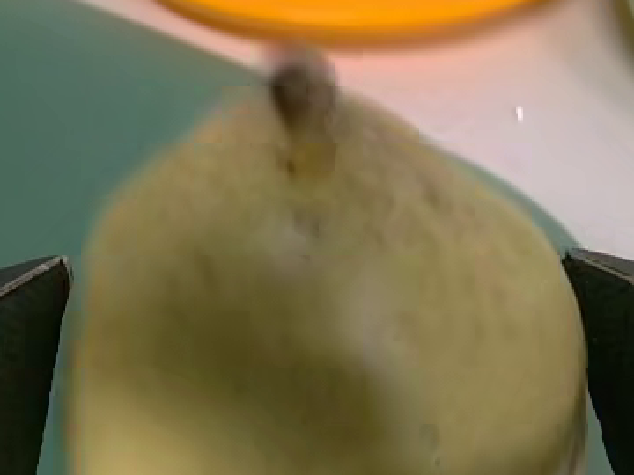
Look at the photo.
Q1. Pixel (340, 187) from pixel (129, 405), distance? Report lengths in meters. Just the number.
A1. 0.032

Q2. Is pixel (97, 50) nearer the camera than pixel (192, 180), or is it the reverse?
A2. pixel (192, 180)

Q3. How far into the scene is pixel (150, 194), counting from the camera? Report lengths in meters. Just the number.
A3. 0.078

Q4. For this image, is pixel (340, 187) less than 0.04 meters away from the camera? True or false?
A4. False

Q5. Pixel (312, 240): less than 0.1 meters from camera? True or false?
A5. True

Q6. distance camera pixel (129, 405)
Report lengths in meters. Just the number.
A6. 0.073

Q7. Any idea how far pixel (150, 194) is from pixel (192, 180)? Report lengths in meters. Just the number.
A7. 0.007

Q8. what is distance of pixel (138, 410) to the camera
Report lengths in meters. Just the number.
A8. 0.073

